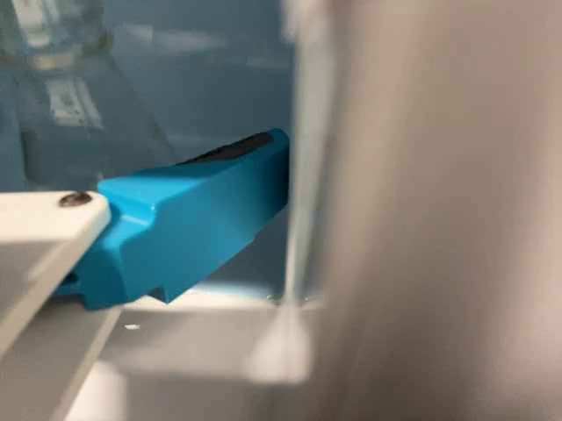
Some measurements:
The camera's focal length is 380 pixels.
What's the distance to the point at 278,367 from the camera position (inches)? Return JSON.
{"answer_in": 6.6}

I'd like the distance from the camera to the point at 222,309. I need it in inches. Return JSON.
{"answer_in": 7.3}

Measure the point at 233,349 to the point at 264,359, straight line. I need it in inches. Return JSON.
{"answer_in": 0.6}

How far is the point at 229,274 from the point at 244,310 (inches)? Return JSON.
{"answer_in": 0.9}

Work out which of the point at 192,28 and the point at 264,359 is closer to the camera. Return JSON.
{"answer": "point at 264,359"}

For this image, determine the depth of the point at 229,274. I need it in inches. Return JSON.
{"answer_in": 7.8}

distance from the point at 192,28 to the point at 278,367 (inches)? Return JSON.
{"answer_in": 7.5}

